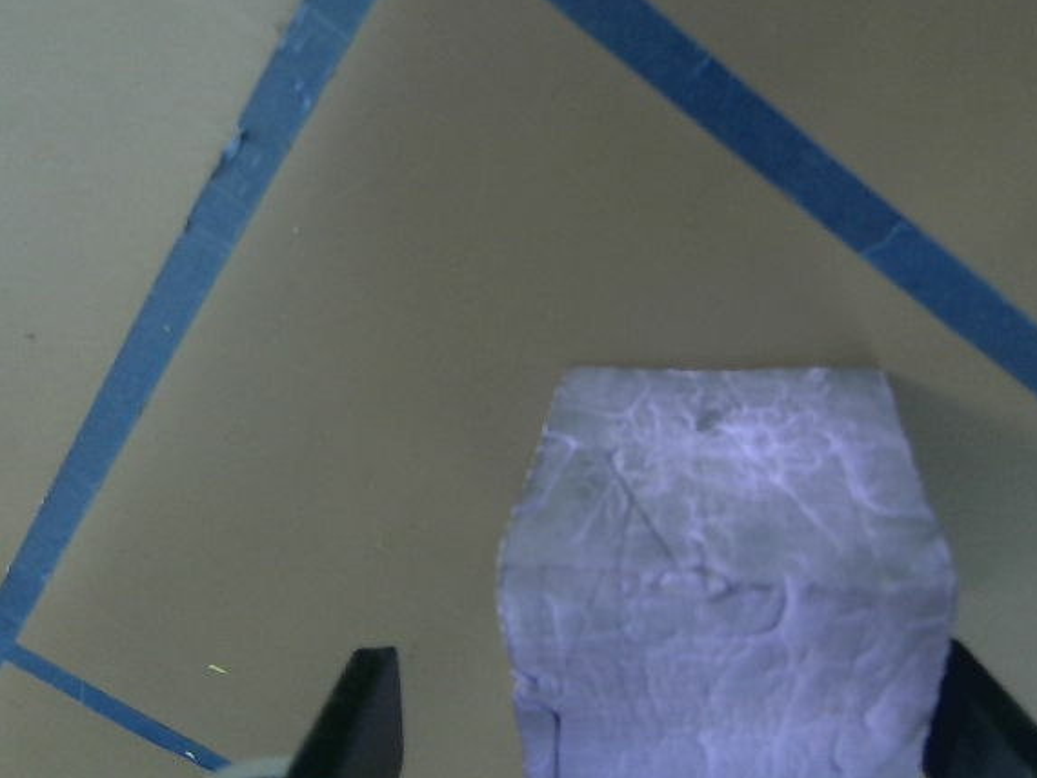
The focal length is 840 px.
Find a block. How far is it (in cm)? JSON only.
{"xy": [726, 578], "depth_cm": 11.4}
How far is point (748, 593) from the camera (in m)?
0.113
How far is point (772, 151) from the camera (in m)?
0.143
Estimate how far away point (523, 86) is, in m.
0.144
